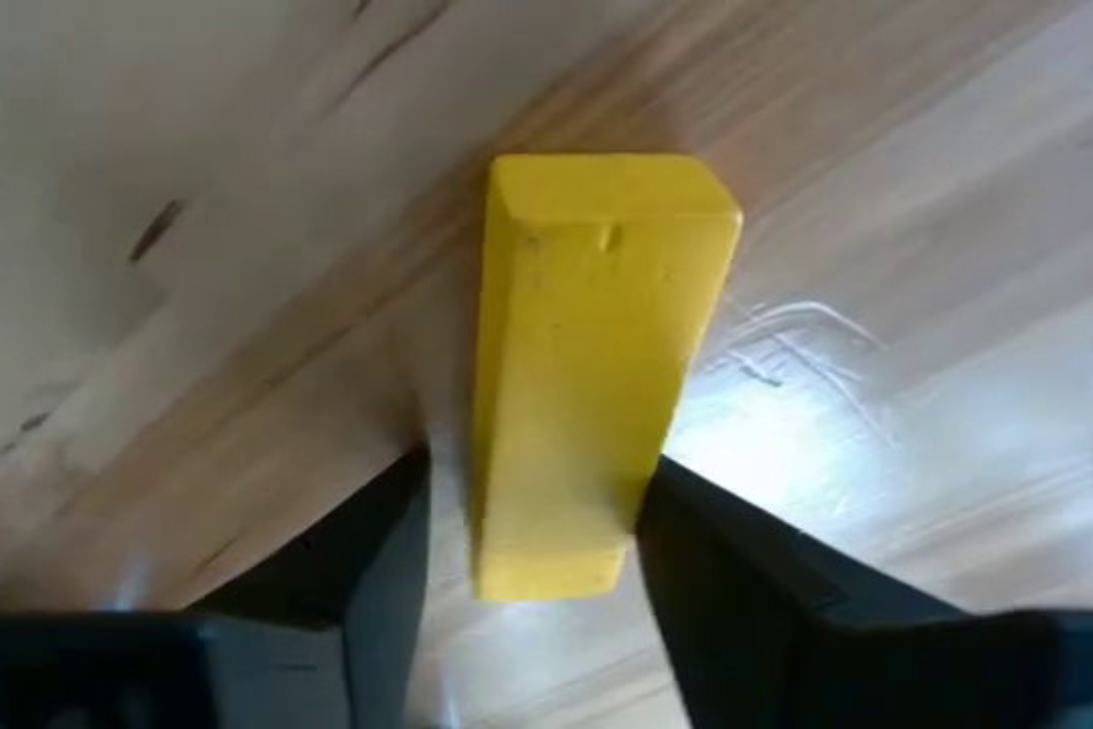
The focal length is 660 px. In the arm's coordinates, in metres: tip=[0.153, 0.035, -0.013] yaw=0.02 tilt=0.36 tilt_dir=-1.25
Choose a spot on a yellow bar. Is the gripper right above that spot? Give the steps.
Yellow bar: at (587, 365)
Where the gripper would land: (537, 477)
Error right in the picture ≈ 0.002 m
Error up in the picture ≈ 0.034 m
Picture right, in the arm's axes = (cos(yaw), sin(yaw)) = (cos(0.02), sin(0.02)) = (1.000, 0.020)
Picture up, in the arm's axes = (-sin(yaw), cos(yaw)) = (-0.020, 1.000)
Move = error right × picture right + error up × picture up = 0.002 × (1.000, 0.020) + 0.034 × (-0.020, 1.000) = (0.001, 0.034) m
Target = tip + move = (0.153, 0.035) + (0.001, 0.034) = (0.154, 0.069) m
Distance to move = √(0.001² + 0.034²) = 0.034 m
Lined up (within 0.02 m)? 0.034 ≥ 0.02, so no
